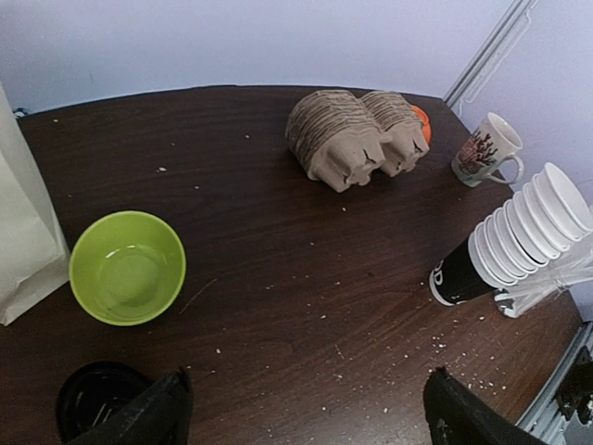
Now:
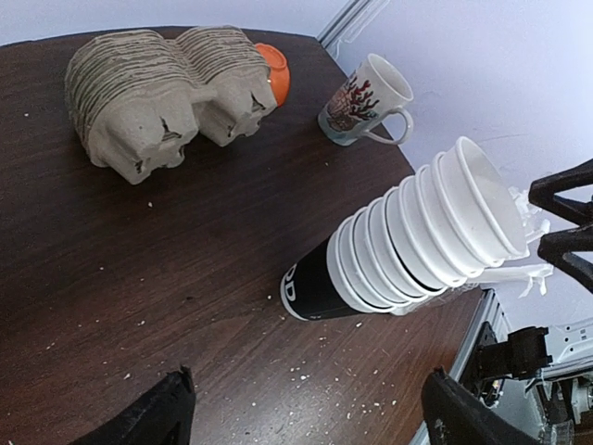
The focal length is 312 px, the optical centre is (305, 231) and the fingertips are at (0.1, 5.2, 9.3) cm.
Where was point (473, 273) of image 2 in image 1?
[565, 249]
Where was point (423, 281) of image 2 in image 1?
[535, 257]
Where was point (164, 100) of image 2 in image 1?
[364, 138]
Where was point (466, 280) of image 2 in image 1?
[560, 254]
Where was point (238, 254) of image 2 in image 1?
[402, 251]
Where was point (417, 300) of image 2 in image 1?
[531, 273]
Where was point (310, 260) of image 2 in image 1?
[454, 253]
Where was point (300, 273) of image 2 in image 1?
[447, 263]
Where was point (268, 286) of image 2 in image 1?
[421, 276]
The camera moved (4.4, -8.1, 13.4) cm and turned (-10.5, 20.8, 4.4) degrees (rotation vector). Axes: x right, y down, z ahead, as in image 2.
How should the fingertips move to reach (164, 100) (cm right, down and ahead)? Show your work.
Same point in image 1: (364, 138)
Lens distortion: too large to triangulate
Depth ≈ 22.1 cm
Right of the camera ≈ -11.5 cm
Down from the camera ≈ -10.6 cm
From the fingertips = (right, down, depth) - fingertips = (-11.5, -10.6, 22.1) - (0.1, 5.2, 9.3) = (-11.6, -15.8, 12.8) cm
Is that point where the fingertips would close? no
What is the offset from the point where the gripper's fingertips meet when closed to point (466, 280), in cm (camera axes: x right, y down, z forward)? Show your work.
Same point in image 1: (560, 254)
Lens distortion: large, but it has little effect on this depth
Without the rotation = (560, 254) rotated by (10.5, -20.8, -4.4) degrees = (409, 185)
Disparity in y = 185 - 280 = -95 px
Pixels from centre = 185 - 231 = -46 px
Depth = (focal length * move down - pixels from centre * move ahead) / disparity = (312 * (-8.1) - (-46) * 13.4) / (-95) = (-2527.2 - (-616.4)) / (-95) = -1910.8 / (-95) = 20.1 cm
Right of the camera ≈ 11.5 cm
Down from the camera ≈ 3.5 cm
From the fingertips = (right, down, depth) - fingertips = (11.5, 3.5, 20.1) - (0.1, 5.2, 9.3) = (11.4, -1.7, 10.8) cm
Is that point where the fingertips would close? no
